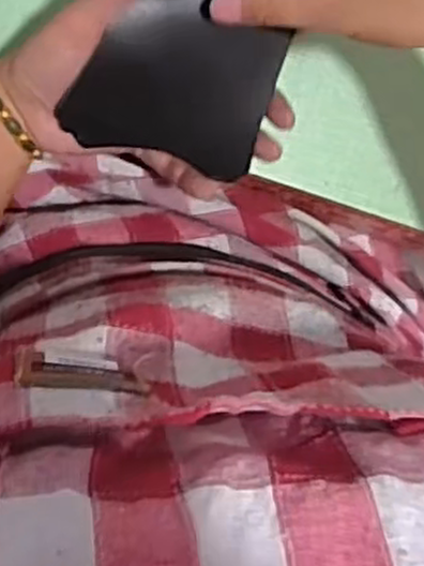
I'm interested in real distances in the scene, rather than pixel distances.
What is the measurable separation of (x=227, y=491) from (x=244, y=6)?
221 millimetres

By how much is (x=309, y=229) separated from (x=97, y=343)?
0.218 meters

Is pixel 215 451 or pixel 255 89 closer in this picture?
pixel 215 451

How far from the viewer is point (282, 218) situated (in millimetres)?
483

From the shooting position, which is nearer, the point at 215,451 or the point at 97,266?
the point at 215,451

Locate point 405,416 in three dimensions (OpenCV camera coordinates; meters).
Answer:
(0.058, 0.039, 0.266)

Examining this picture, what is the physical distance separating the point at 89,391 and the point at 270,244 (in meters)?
0.230

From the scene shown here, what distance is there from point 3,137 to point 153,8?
10.1 centimetres

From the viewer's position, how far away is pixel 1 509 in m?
0.223

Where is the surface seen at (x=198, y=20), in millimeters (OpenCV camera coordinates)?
(-6, -127, 380)

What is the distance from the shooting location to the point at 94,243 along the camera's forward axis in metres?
0.453

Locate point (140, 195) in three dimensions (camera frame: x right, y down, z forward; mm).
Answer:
(-41, -51, 469)

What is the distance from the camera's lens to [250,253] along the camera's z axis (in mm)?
475

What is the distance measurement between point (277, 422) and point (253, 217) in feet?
0.693

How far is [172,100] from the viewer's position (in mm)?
404

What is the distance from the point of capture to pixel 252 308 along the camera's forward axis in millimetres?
374

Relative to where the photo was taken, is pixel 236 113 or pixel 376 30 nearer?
pixel 376 30

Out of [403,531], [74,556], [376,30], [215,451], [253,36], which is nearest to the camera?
[74,556]

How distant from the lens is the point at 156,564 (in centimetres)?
21.6

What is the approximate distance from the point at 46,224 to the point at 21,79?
97mm

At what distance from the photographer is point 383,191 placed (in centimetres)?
48.8

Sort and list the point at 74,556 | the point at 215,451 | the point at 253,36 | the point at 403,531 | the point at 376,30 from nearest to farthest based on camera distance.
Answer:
the point at 74,556
the point at 403,531
the point at 215,451
the point at 376,30
the point at 253,36

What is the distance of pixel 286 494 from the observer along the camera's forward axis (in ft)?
0.797
